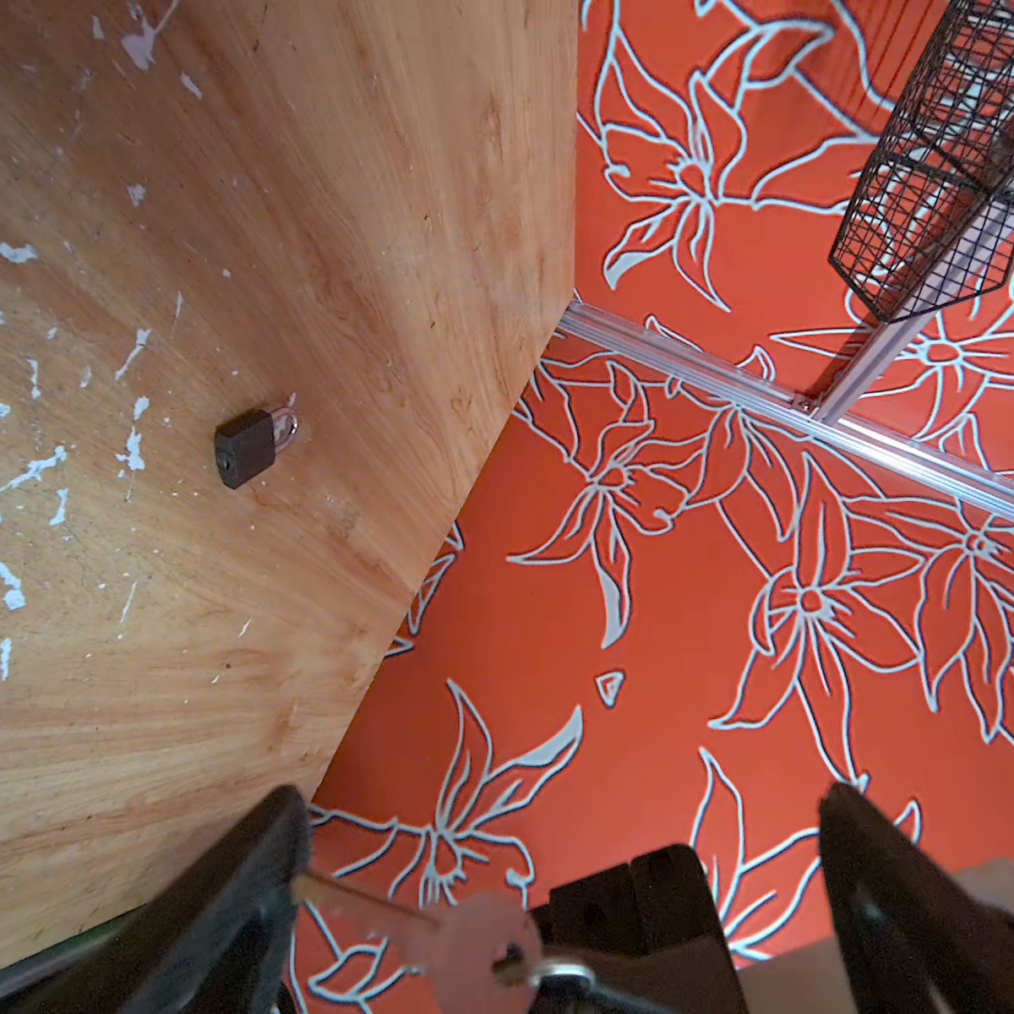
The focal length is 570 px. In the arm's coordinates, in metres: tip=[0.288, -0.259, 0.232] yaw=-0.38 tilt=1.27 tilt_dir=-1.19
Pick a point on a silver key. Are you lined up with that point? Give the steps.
Silver key: pixel (438, 930)
Spot straight below the gripper: left of the picture
Error right in the picture ≈ -0.022 m (as if seen from straight overhead; perspective puts the point's pixel right of the landing spot)
Error up in the picture ≈ 0.000 m
Picture right, in the arm's axes = (cos(yaw), sin(yaw)) = (cos(-0.38), sin(-0.38)) = (0.929, -0.371)
Picture up, in the arm's axes = (-sin(yaw), cos(yaw)) = (0.371, 0.929)
Move = error right × picture right + error up × picture up = -0.022 × (0.929, -0.371) + 0.000 × (0.371, 0.929) = (-0.020, 0.008) m
New position = tip + move = (0.288, -0.259) + (-0.020, 0.008) = (0.268, -0.251) m
Distance to move = √((-0.020)² + 0.008²) = 0.022 m
Lined up (within 0.02 m)? 0.022 ≥ 0.02, so no
